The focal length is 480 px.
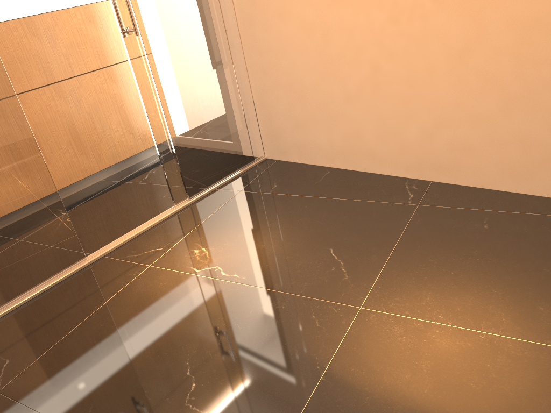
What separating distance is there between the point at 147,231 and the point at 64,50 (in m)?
1.78

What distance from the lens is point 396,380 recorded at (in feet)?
5.84

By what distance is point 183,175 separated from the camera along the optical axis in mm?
3470

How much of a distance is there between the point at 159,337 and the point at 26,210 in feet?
3.76

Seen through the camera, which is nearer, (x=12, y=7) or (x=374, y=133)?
(x=374, y=133)

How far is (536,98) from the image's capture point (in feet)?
8.29

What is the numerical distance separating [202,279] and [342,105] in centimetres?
159

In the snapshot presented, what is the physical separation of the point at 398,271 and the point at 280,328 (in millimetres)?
666

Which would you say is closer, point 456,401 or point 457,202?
point 456,401

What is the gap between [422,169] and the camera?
3.17 metres

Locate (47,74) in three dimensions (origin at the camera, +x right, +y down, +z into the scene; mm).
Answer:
(-1829, -1060, 3830)

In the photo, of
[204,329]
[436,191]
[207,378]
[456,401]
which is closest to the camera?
[456,401]

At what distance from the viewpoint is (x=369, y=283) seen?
232 cm

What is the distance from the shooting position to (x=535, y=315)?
194 cm

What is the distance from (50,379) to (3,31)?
8.88 ft

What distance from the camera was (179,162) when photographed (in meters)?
3.42

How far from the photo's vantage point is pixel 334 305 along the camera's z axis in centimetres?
223

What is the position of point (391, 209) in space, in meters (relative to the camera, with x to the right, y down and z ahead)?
(0.71, 0.02, 2.92)

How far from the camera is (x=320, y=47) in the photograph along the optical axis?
324 cm

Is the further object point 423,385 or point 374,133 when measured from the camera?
point 374,133

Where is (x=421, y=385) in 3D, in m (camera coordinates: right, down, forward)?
(0.53, 0.65, 1.74)

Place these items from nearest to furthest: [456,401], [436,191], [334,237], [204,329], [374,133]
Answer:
[456,401], [204,329], [334,237], [436,191], [374,133]

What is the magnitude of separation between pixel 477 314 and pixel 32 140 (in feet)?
8.02
